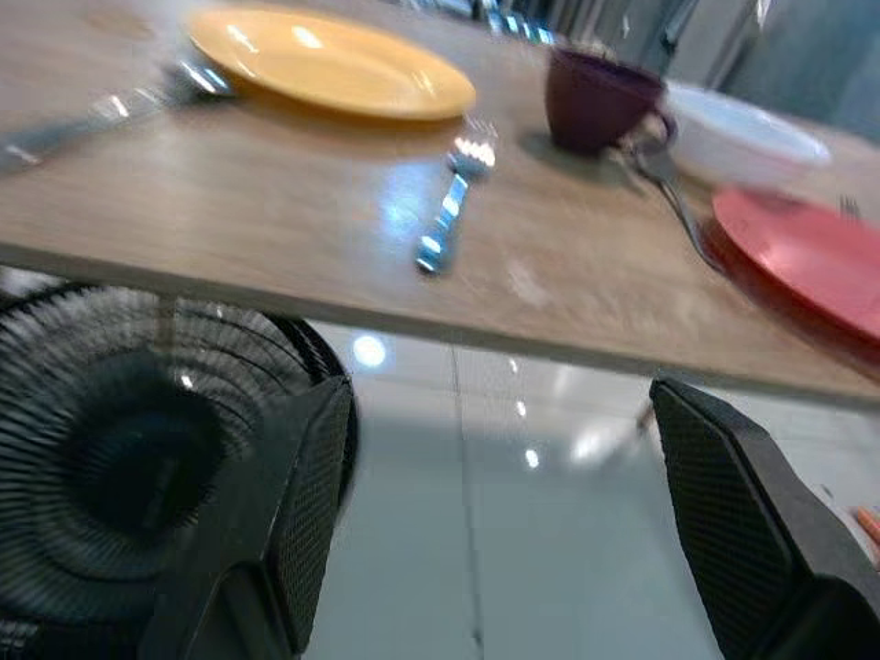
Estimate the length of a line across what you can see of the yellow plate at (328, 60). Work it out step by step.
Physical size ≈ 21.4 cm
Edges: (189, 23), (473, 100)
Apparent size = √((473 - 189)² + (100 - 23)²) = 294 px
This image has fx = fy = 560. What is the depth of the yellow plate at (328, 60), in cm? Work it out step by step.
Depth = focal length · physical size / apparent size = 560 · 21.4 / 294 = 40.8 cm
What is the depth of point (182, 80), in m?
0.35
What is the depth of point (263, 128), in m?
0.33
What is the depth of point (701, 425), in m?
0.09
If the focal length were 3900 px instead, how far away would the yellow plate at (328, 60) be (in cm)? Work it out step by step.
Depth = focal length · physical size / apparent size = 3900 · 21.4 / 294 = 283.9 cm
